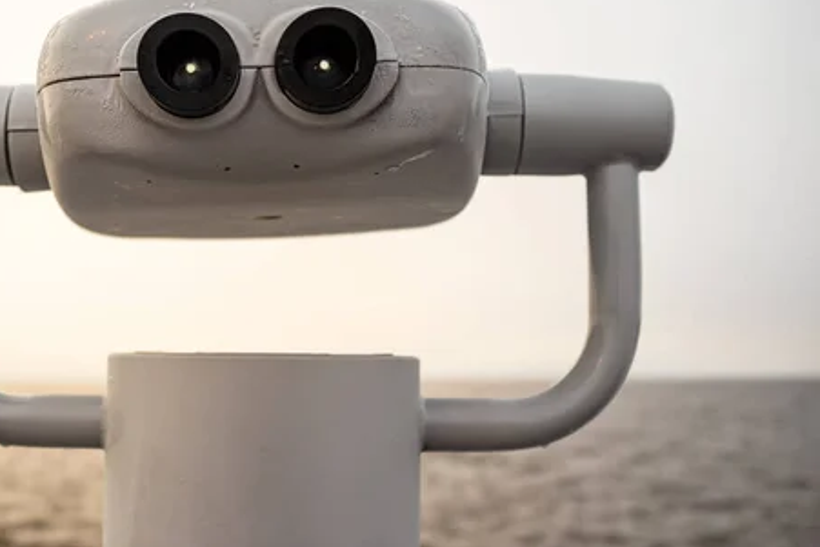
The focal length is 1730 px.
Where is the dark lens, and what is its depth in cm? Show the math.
Position in the image: (326, 60)
Edges: (299, 106), (351, 13)
Size in pixels = √((351 − 299)² + (106 − 13)²) = 107 px
Real size ≈ 5.0 cm
Depth = focal length × real size ÷ size in pixels = 1730 × 5.0 ÷ 107 = 80.8 cm
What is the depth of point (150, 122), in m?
0.83
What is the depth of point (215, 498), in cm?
86.8
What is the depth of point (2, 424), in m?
0.95
